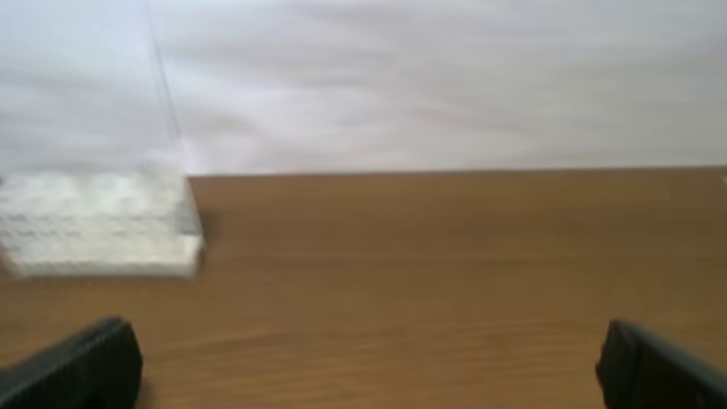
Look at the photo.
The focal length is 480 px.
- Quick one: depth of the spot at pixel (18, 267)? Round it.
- around 47 cm
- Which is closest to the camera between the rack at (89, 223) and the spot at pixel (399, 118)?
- the rack at (89, 223)
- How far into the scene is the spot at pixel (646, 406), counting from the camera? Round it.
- around 8 cm
